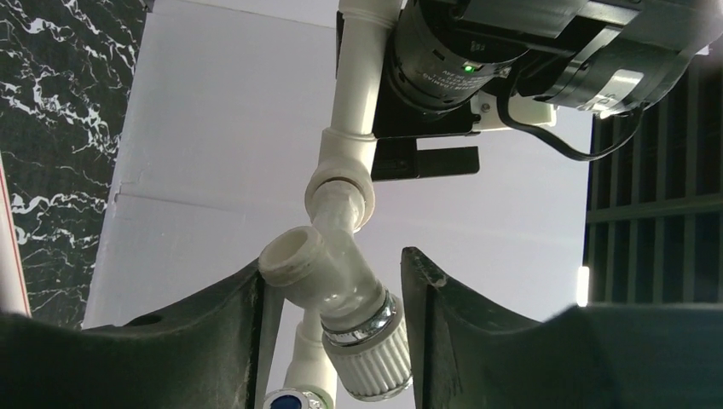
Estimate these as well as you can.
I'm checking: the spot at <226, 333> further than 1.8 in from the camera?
yes
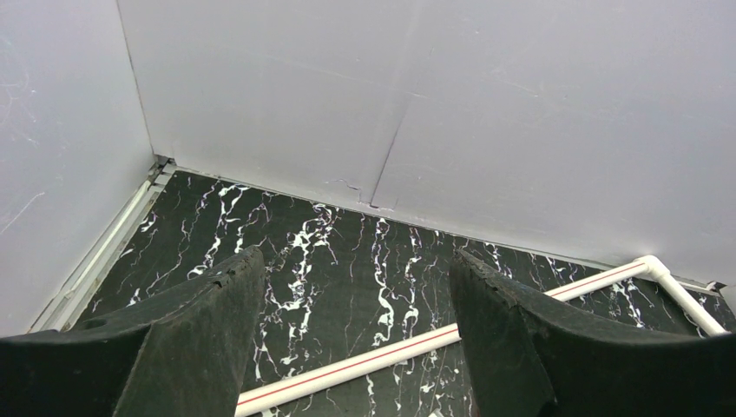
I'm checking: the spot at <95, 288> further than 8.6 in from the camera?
yes
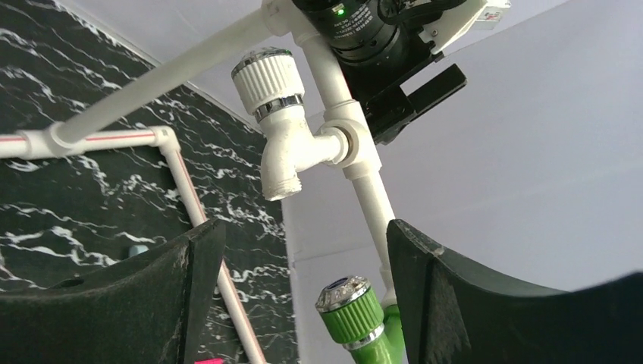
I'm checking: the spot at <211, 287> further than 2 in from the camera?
yes
